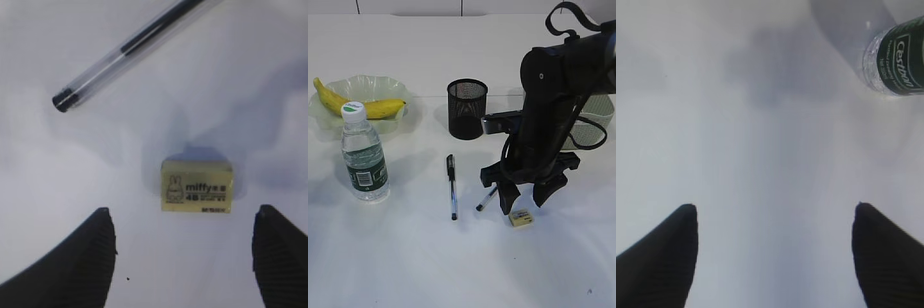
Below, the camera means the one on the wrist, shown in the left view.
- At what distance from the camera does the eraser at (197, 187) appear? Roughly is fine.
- 0.14 metres, roughly.
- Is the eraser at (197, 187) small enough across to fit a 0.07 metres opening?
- Yes.
